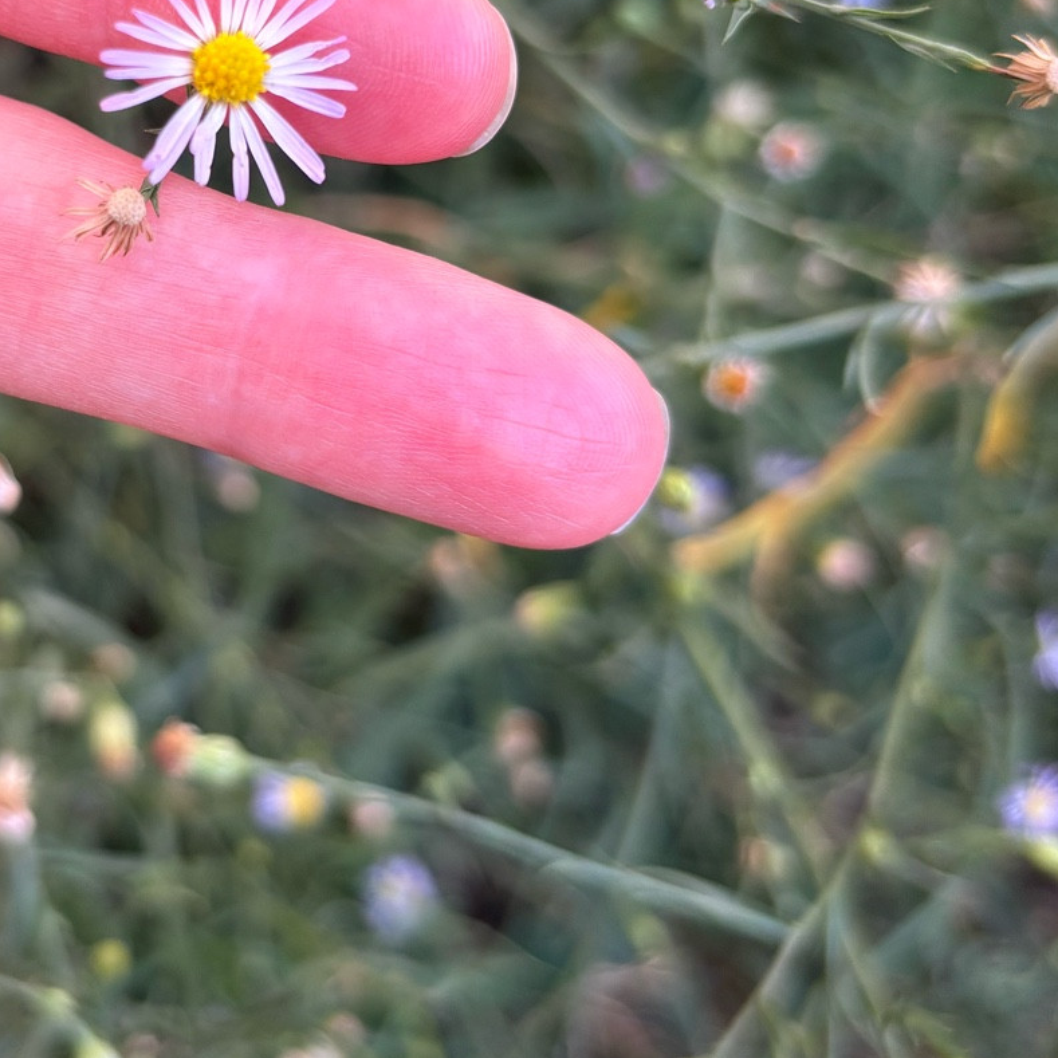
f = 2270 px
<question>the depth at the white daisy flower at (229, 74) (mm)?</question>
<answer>156</answer>
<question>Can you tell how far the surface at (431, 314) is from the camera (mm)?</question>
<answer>158</answer>
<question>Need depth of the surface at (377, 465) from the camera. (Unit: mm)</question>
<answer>160</answer>
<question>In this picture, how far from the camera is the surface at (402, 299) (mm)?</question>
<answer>158</answer>
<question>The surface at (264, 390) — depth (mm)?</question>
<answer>161</answer>
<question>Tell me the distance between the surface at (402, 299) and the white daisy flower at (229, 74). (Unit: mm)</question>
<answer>20</answer>
